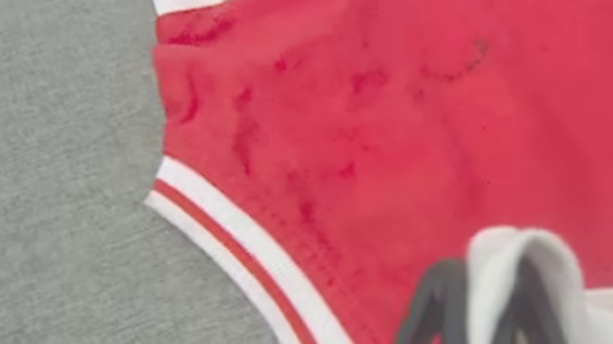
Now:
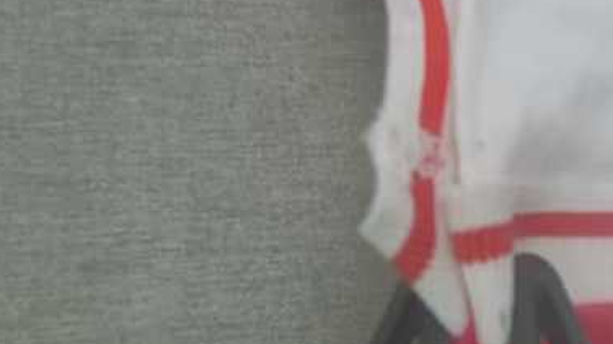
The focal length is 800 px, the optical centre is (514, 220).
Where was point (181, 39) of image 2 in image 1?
out of view
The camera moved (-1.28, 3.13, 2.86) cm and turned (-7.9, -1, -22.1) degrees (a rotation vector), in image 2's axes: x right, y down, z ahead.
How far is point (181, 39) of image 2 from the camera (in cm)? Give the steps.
In image 1: out of view, so can't triangulate
Estimated depth ~ 15.9 cm
